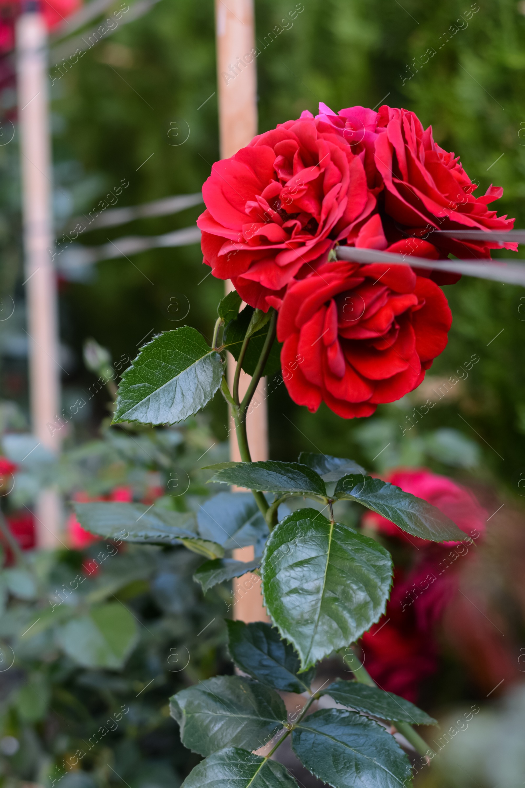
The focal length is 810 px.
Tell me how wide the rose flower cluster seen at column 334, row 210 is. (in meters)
About 0.133 meters, judging by the image.
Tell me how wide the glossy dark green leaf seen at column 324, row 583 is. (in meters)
About 0.053 meters, judging by the image.
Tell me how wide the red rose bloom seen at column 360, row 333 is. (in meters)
About 0.076 meters, judging by the image.
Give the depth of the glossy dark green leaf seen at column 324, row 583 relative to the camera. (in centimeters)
I'd estimate 33.1 centimeters.
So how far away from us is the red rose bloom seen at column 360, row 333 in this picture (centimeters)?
Roughly 34.0 centimeters.
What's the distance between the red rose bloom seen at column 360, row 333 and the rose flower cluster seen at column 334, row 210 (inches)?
Best guess: 2.1 inches.
